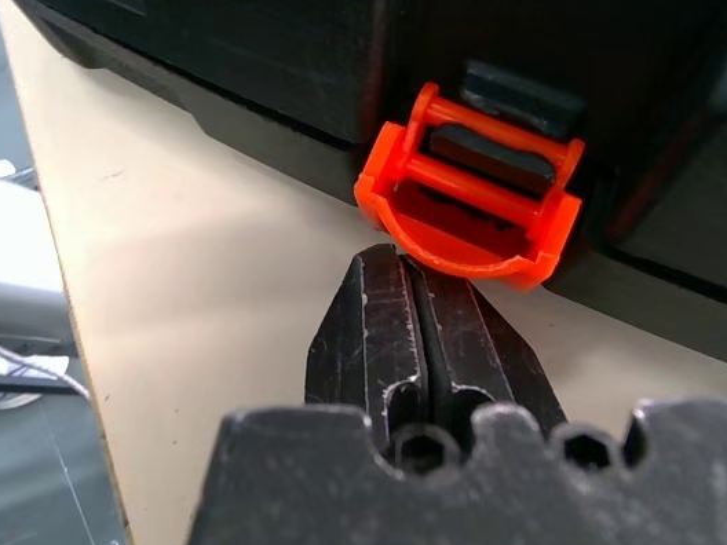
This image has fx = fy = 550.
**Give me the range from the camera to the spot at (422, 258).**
The spot at (422, 258) sits about 3.1 inches away.

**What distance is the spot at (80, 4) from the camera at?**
Roughly 3.4 inches from the viewpoint.

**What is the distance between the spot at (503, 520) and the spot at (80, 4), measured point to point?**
That's roughly 3.7 inches.

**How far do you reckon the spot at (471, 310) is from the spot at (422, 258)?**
That's roughly 0.4 inches.

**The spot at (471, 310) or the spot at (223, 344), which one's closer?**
the spot at (471, 310)

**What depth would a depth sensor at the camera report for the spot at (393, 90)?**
3.1 inches from the camera.

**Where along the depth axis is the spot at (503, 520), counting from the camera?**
Estimated at 1.8 inches.

